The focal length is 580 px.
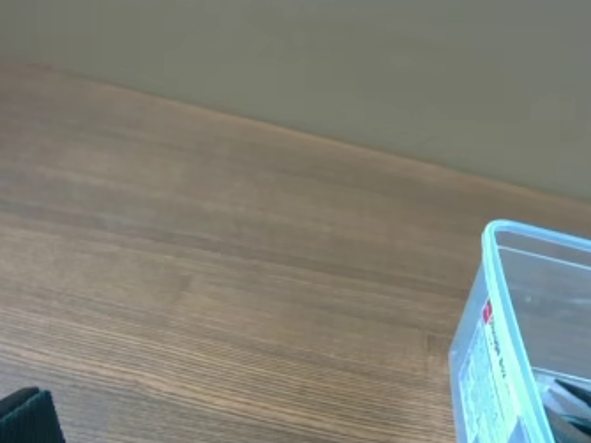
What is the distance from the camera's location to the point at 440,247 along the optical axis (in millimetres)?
474

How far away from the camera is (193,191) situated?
1.553ft

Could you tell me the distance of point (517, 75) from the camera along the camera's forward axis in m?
0.556

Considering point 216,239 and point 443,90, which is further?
point 443,90

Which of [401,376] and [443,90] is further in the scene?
[443,90]

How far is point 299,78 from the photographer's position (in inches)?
23.39

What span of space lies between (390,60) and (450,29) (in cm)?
6.5

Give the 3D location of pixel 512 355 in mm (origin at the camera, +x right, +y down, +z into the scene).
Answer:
(90, 55, 231)

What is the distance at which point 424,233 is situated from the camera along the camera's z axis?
489 mm

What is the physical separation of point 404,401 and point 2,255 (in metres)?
0.262

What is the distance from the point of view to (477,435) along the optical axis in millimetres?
269

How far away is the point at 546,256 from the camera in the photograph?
323 millimetres

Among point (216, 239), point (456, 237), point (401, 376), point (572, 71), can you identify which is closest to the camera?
point (401, 376)

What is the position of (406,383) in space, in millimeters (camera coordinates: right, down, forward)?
(66, 96, 338)

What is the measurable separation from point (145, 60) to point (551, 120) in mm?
428

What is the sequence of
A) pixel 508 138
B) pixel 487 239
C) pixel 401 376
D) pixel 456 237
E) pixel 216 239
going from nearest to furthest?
pixel 487 239, pixel 401 376, pixel 216 239, pixel 456 237, pixel 508 138

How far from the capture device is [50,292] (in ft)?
1.147

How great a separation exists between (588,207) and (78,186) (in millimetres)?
510

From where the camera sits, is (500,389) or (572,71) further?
(572,71)

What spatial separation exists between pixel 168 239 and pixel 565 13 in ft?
1.365

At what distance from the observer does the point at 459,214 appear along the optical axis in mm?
529

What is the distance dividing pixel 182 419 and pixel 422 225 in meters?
0.284

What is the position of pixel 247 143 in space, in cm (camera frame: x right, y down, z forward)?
(-4.6, -7.7, 56.9)
